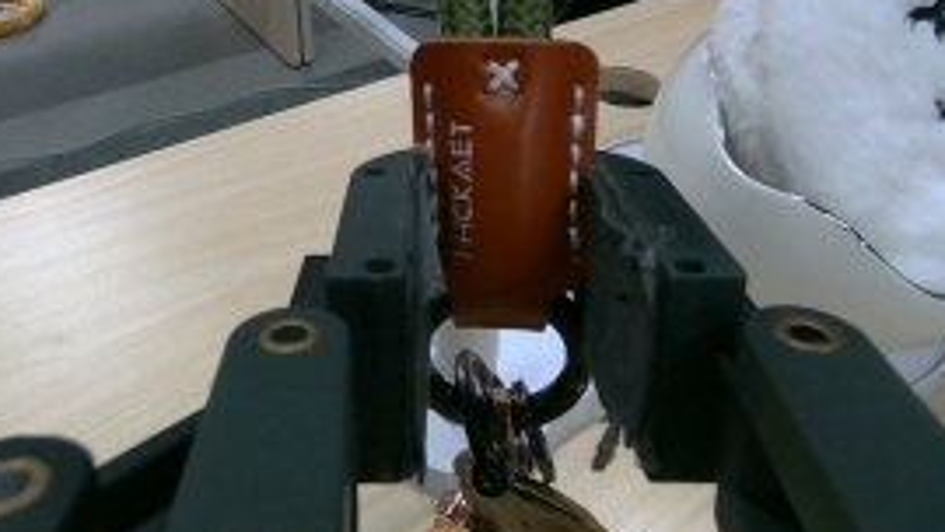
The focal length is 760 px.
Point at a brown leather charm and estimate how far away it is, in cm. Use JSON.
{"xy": [498, 89], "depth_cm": 9.8}
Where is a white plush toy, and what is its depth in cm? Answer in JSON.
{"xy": [943, 47], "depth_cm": 23.6}
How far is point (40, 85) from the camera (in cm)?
166.6
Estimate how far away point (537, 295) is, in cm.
10.4
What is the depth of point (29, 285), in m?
0.314
